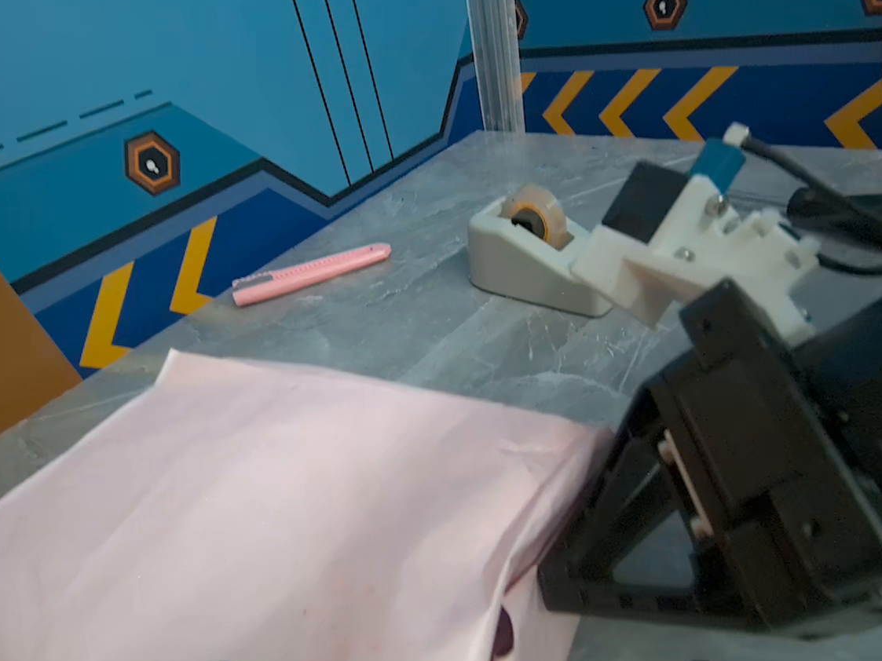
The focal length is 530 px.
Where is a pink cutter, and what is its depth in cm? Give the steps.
Location: (312, 273)
Endpoints: (232, 295), (390, 251)
Apparent size = √((390 − 232)² + (295 − 251)²) = 164 px
Real size ≈ 14.0 cm
Distance from the camera = focal length × real size / apparent size = 530 × 14.0 / 164 = 45.2 cm
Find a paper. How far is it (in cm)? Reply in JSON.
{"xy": [259, 542], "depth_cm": 17.1}
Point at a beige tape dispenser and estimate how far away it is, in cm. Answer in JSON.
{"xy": [532, 257], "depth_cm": 36.8}
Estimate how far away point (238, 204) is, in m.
0.507
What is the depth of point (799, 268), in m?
0.155
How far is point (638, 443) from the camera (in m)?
0.153
